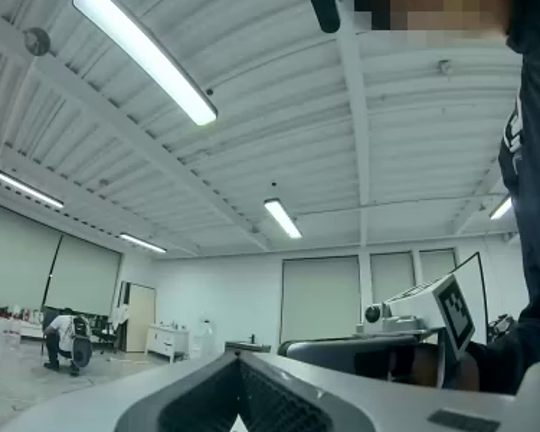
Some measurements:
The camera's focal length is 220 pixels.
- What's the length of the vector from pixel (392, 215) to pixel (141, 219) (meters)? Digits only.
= 4.2
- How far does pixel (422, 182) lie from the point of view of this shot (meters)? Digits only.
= 2.5
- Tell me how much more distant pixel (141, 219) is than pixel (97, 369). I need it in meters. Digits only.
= 1.5
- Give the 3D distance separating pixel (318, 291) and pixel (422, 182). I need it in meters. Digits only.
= 2.5
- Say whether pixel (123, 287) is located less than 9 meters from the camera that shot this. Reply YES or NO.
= YES
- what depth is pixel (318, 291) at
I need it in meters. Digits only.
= 3.9
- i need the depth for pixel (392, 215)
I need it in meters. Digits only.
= 3.2
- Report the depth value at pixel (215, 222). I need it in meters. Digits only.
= 3.7
